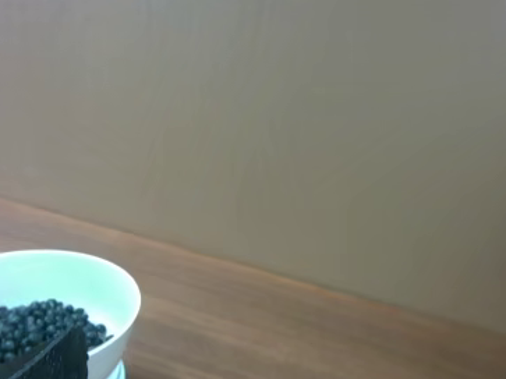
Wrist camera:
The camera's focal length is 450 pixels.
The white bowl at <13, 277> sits 41 cm from the camera.
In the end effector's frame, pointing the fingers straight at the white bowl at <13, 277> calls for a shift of 27 cm left and 17 cm down.
